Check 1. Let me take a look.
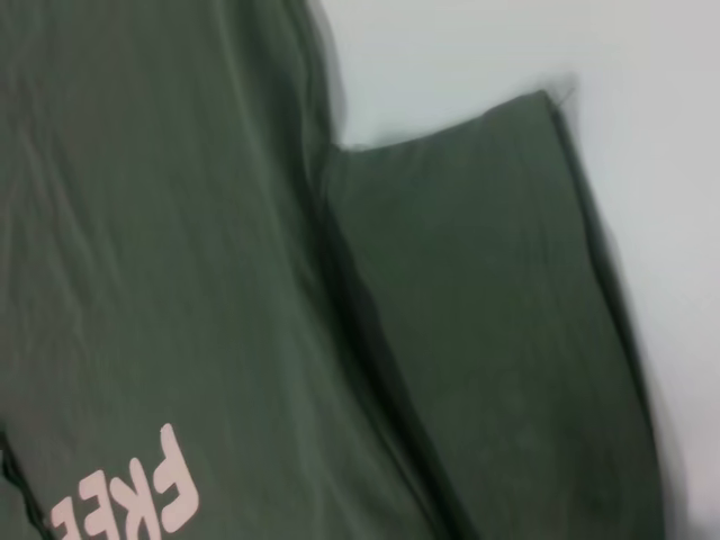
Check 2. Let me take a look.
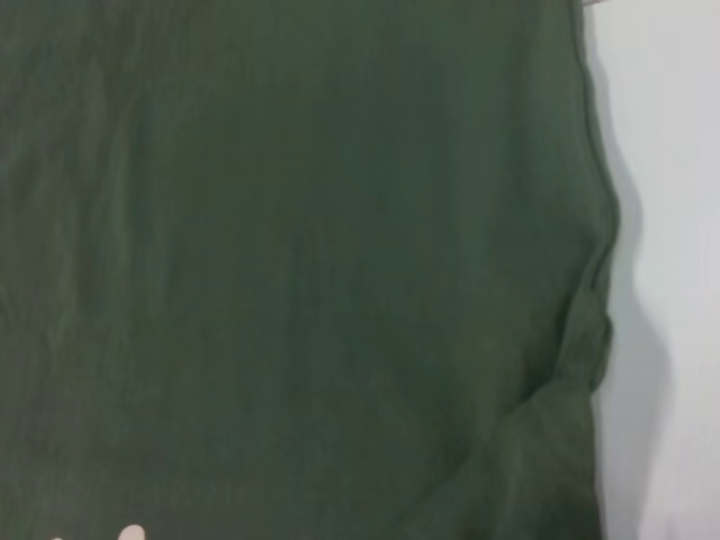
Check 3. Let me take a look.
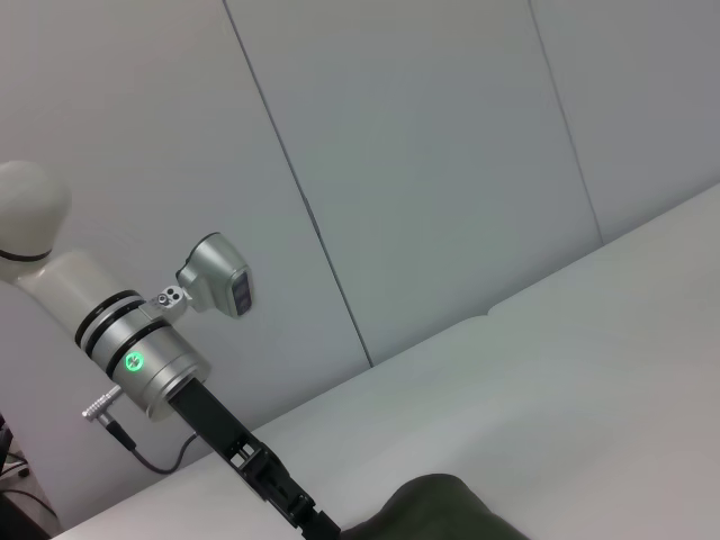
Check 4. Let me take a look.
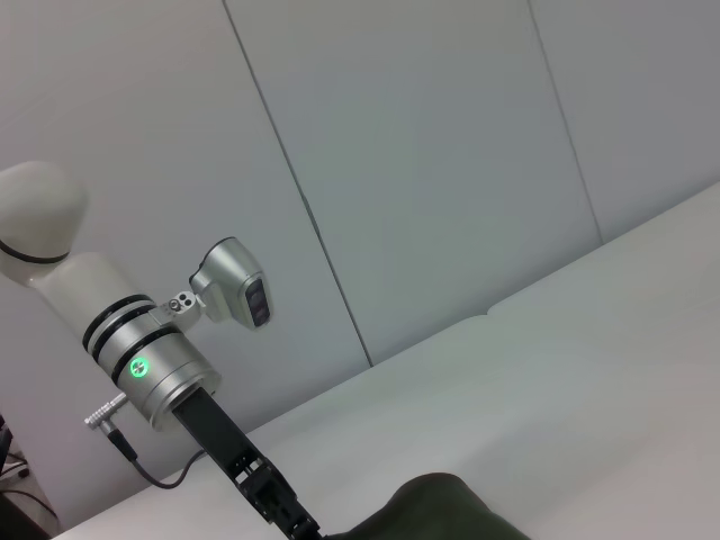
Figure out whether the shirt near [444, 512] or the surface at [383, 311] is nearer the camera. shirt near [444, 512]
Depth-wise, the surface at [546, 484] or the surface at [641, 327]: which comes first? surface at [546, 484]
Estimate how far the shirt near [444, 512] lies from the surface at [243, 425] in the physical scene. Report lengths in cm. 41.3
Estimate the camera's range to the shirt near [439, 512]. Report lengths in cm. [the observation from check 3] 47.9
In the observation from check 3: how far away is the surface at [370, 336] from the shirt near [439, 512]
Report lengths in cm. 40.8
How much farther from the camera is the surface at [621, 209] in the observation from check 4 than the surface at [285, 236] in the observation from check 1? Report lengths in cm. 72.1
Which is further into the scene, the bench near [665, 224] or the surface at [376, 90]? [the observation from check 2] surface at [376, 90]
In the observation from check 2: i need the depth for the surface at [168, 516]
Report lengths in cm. 25.1
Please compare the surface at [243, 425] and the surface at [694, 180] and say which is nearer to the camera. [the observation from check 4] surface at [243, 425]
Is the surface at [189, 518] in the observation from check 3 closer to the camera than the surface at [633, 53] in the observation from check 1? no
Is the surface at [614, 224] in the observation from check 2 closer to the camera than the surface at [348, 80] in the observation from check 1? yes
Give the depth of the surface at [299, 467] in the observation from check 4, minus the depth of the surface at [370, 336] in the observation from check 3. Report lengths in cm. -20.8
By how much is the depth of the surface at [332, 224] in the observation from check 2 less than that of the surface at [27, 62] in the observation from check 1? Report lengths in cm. 18.9
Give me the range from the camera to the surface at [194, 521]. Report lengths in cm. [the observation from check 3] 64.7
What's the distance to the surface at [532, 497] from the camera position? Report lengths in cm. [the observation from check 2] 19.8
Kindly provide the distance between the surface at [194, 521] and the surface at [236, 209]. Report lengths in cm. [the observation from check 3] 34.9
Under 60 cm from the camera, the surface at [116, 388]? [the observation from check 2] yes
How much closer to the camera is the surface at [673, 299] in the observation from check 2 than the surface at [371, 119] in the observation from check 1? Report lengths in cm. 4.3
